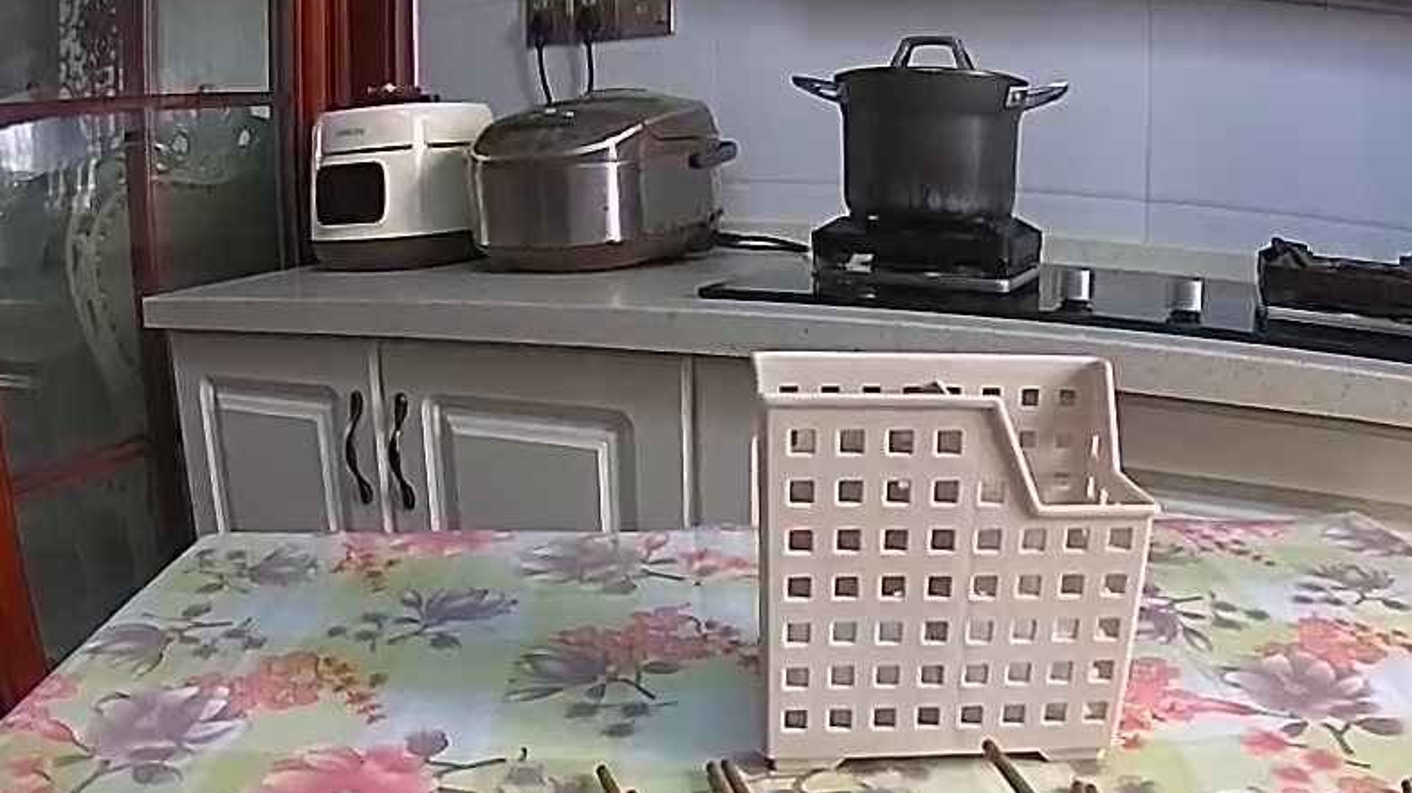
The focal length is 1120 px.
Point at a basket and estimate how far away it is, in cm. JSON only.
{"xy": [956, 534], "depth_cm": 39.0}
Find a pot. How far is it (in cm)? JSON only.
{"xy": [926, 136], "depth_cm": 106.9}
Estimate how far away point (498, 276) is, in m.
1.268
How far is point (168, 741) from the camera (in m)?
0.433
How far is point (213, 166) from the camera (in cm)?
156.5
